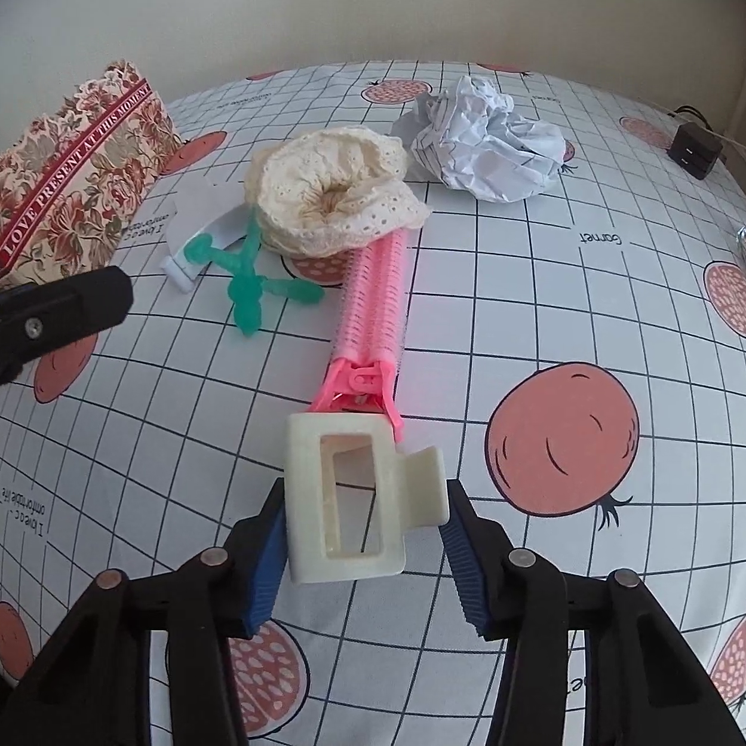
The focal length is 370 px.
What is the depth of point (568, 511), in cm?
11.8
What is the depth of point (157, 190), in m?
0.24
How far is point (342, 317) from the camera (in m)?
0.14
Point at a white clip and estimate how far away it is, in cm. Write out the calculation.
Position in the image: (408, 482)
Edges: (285, 499), (446, 488)
Span in the image = √((446 - 285)² + (499 - 488)²) = 161 px
Physical span ≈ 4.5 cm
Depth = focal length · physical span / span in the image = 370 · 4.5 / 161 = 10.3 cm
